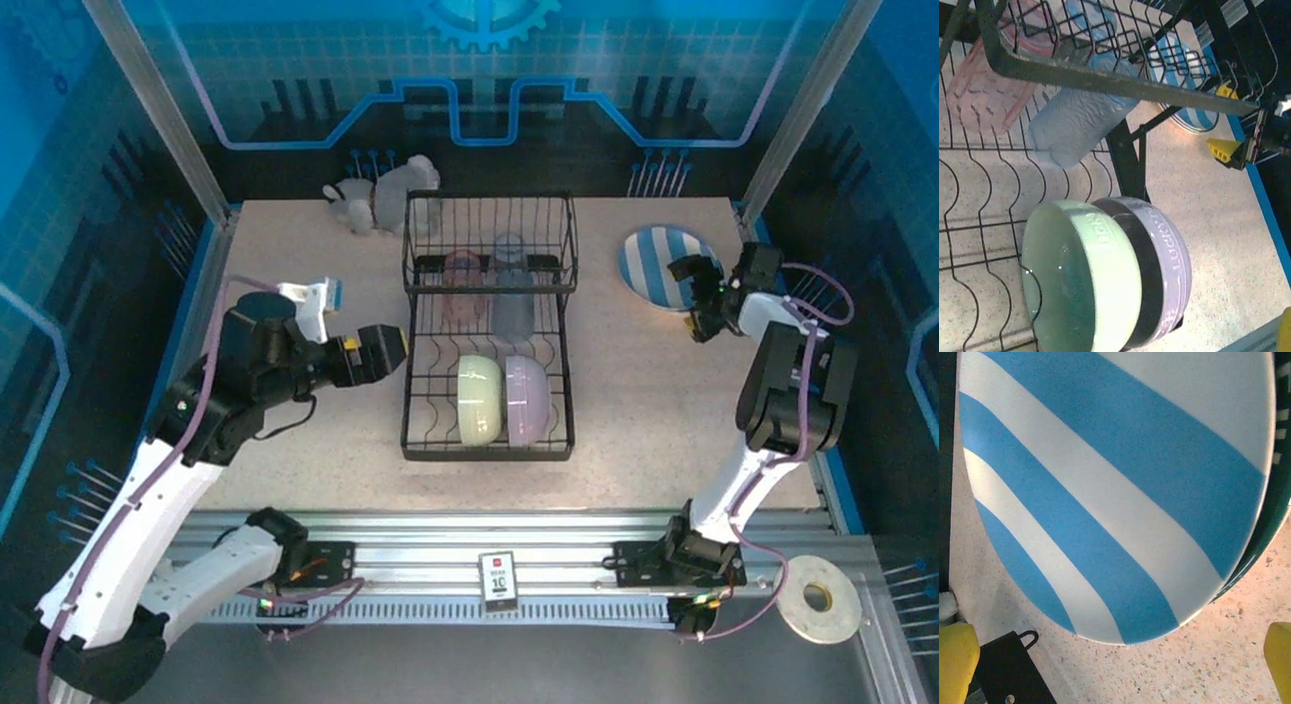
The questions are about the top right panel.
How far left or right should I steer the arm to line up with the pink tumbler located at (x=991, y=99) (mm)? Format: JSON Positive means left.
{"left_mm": 120}
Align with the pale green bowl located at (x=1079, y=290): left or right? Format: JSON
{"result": "left"}
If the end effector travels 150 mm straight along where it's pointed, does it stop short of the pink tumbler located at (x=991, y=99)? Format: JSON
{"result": true}
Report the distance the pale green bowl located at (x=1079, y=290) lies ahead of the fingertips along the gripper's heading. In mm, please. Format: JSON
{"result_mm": 216}
